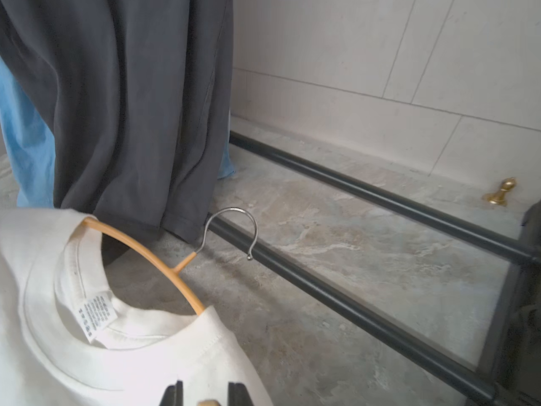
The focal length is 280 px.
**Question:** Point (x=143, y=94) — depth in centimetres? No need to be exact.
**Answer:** about 31 cm

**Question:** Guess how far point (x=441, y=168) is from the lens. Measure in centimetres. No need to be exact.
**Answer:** about 47 cm

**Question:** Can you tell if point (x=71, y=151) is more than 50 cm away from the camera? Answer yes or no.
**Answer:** no

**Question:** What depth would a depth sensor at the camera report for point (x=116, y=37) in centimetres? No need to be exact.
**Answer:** about 29 cm

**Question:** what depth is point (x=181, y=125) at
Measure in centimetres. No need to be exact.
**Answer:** about 33 cm

